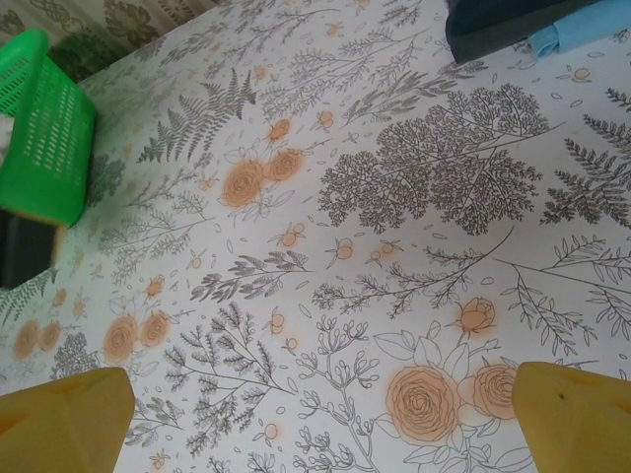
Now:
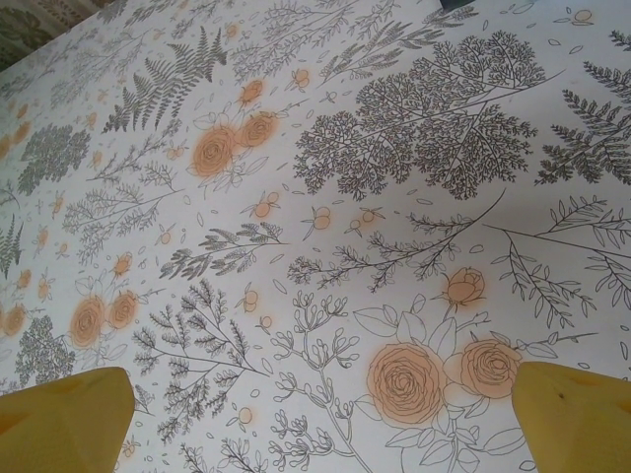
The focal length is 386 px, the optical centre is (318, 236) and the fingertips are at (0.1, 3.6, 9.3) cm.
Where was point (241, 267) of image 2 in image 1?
[268, 292]
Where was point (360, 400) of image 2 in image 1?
[379, 419]
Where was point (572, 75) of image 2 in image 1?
[573, 126]
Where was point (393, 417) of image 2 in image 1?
[411, 435]
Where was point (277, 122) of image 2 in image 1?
[303, 159]
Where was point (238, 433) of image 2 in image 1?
[264, 447]
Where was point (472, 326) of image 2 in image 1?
[484, 352]
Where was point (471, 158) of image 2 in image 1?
[482, 197]
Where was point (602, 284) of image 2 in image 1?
[602, 316]
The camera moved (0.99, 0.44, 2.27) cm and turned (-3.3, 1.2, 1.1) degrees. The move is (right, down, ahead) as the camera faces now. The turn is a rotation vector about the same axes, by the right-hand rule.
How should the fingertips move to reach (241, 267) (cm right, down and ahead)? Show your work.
In image 1: (268, 292)
Lens distortion: small
Corrected for the turn = (268, 292) rotated by (3.3, -1.2, -1.1) degrees = (261, 271)
Shift in x = 261 - 241 = 20 px
Pixels from centre = 261 - 318 = -57 px
Depth = (focal length * move right - pixels from centre * move ahead) / shift = (386 * 0.99 - (-57) * 2.27) / 20 = (382.14 - (-129.39)) / 20 = 511.53 / 20 = 25.6 cm
Right of the camera = (x - centre x) * depth / focal length = (241 - 318) * 25.6 / 386 = -5.1 cm
Down from the camera = (y - centre y) * depth / focal length = (267 - 236) * 25.6 / 386 = 2.1 cm
Offset = (right, down, depth) - fingertips = (-5.1, 2.1, 25.6) - (0.1, 3.6, 9.3) = (-5.2, -1.5, 16.3) cm
Between the fingers? no
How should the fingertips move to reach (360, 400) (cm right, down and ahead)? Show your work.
In image 1: (379, 419)
Lens distortion: small
Corrected for the turn = (379, 419) rotated by (3.3, -1.2, -1.1) degrees = (373, 391)
Shift in x = 373 - 360 = 13 px
Pixels from centre = 373 - 318 = 55 px
Depth = (focal length * move right - pixels from centre * move ahead) / shift = (386 * 0.99 - 55 * 2.27) / 13 = (382.14 - 124.85) / 13 = 257.29 / 13 = 19.8 cm
Right of the camera = (x - centre x) * depth / focal length = (360 - 318) * 19.8 / 386 = 2.2 cm
Down from the camera = (y - centre y) * depth / focal length = (400 - 236) * 19.8 / 386 = 8.4 cm
Offset = (right, down, depth) - fingertips = (2.2, 8.4, 19.8) - (0.1, 3.6, 9.3) = (2.1, 4.8, 10.5) cm
Between the fingers? no
